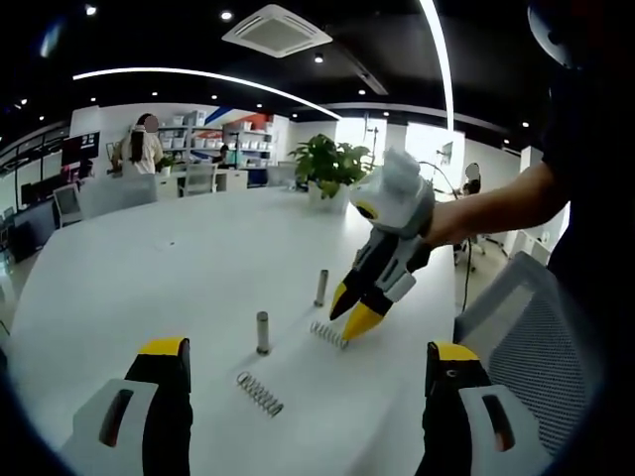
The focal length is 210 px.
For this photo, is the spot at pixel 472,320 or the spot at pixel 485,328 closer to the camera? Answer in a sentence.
Comparing how far the spot at pixel 472,320 and the spot at pixel 485,328 are from the camera, the nearer is the spot at pixel 485,328.

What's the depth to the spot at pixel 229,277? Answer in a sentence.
The distance from the camera to the spot at pixel 229,277 is 347 mm.

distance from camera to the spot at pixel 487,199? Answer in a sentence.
The depth at the spot at pixel 487,199 is 181 mm.

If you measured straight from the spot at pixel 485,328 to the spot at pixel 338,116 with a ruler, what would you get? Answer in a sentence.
The straight-line distance between the spot at pixel 485,328 and the spot at pixel 338,116 is 6763 mm.

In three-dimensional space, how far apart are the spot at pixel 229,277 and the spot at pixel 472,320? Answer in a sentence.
The 3D distance between the spot at pixel 229,277 and the spot at pixel 472,320 comes to 424 mm.

